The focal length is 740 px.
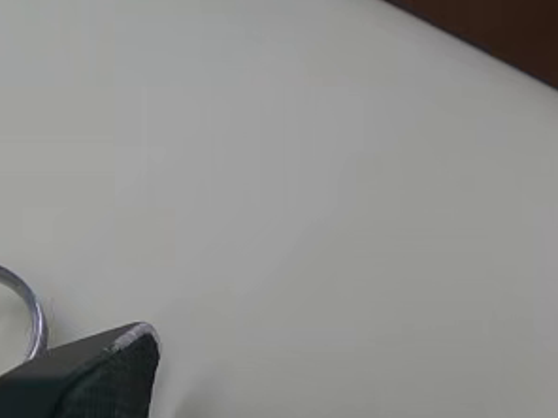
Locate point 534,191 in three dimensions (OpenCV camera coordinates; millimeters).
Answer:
(45, -3, 128)

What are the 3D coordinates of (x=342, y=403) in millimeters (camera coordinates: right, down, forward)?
(9, 29, 105)

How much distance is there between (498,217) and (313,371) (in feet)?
0.142

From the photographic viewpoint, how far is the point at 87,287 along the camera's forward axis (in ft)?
0.395

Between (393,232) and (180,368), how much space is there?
42 millimetres

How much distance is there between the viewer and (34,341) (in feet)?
0.363

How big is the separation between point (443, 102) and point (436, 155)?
14 mm

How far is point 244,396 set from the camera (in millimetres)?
107

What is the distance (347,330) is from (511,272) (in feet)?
0.096

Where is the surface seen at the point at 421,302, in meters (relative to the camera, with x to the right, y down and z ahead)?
(0.023, 0.015, 0.115)

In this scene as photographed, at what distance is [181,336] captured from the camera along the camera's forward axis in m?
0.114

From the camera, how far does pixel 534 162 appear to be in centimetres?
13.2

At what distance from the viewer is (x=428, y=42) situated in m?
0.155

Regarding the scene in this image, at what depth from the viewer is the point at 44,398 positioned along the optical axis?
7.1 cm

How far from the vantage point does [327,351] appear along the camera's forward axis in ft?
0.363

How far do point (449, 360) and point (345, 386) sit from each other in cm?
1.6

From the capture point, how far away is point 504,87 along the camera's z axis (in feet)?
0.476
